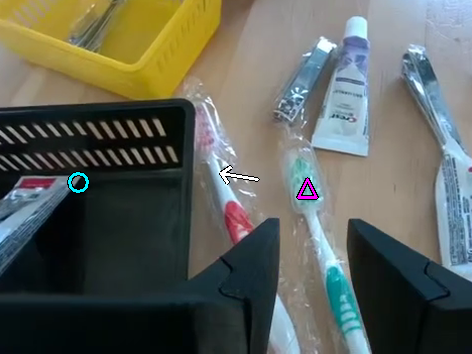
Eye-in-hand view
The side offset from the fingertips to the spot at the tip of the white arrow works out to 4.8 centimetres to the left.
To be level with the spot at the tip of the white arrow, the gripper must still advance 9.2 centimetres.
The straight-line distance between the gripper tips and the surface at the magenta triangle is 7.7 centimetres.
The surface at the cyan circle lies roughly 16.3 centimetres from the fingertips.
